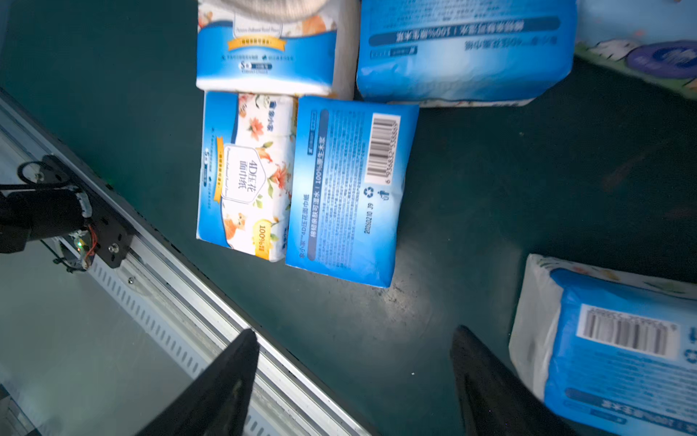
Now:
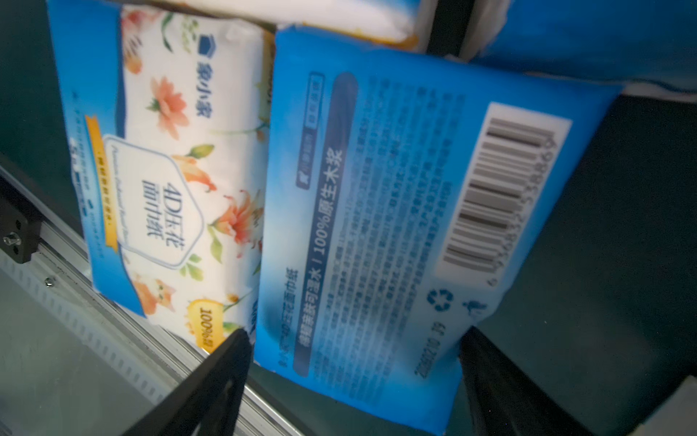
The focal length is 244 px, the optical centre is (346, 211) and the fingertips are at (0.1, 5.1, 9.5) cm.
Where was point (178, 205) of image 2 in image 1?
[255, 170]
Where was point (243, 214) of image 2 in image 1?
[283, 173]
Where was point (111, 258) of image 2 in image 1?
[215, 207]
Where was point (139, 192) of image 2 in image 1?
[237, 167]
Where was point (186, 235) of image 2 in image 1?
[257, 185]
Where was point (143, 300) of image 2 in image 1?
[227, 231]
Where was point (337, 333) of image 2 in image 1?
[328, 223]
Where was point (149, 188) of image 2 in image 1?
[242, 164]
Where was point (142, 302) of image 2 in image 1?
[227, 232]
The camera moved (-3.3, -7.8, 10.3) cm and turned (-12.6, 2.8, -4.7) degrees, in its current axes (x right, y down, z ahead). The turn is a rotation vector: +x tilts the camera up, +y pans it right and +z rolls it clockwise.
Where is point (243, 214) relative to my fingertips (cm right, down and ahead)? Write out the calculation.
Same point in image 1: (283, 173)
Lens distortion: small
With the camera's turn undone = (283, 173) rotated by (12.6, -2.8, 4.7) degrees = (271, 108)
Shift in y = 108 − 214 = -106 px
Pixels from centre = 108 − 211 = -103 px
Depth = (focal length × move down − pixels from centre × move ahead) / shift = (244 × (-7.8) − (-103) × 10.3) / (-106) = (-1903.2 − (-1060.9)) / (-106) = -842.3 / (-106) = 7.9 cm
Right of the camera = (x − centre x) × depth / focal length = (243 − 346) × 7.9 / 244 = -3.3 cm
Down from the camera = (y − centre y) × depth / focal length = (214 − 211) × 7.9 / 244 = 0.1 cm
Offset = (right, down, depth) − fingertips = (-3.3, 0.1, 7.9) − (0.1, 5.1, 9.5) = (-3.4, -5.0, -1.6) cm
If I closed now, would that point be between the fingertips? no
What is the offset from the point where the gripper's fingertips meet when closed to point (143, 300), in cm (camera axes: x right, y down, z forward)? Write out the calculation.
Same point in image 1: (227, 231)
Lens distortion: small
With the camera's turn undone = (227, 231) rotated by (12.6, -2.8, 4.7) degrees = (211, 166)
Shift in y = 166 − 300 = -134 px
Pixels from centre = 166 − 211 = -45 px
Depth = (focal length × move down − pixels from centre × move ahead) / shift = (244 × (-7.8) − (-45) × 10.3) / (-134) = (-1903.2 − (-463.5)) / (-134) = -1439.7 / (-134) = 10.7 cm
Right of the camera ≈ -8.9 cm
Down from the camera ≈ 3.7 cm
Offset = (right, down, depth) − fingertips = (-8.9, 3.7, 10.7) − (0.1, 5.1, 9.5) = (-9.0, -1.4, 1.2) cm
If I closed now, would that point be between the fingertips? no
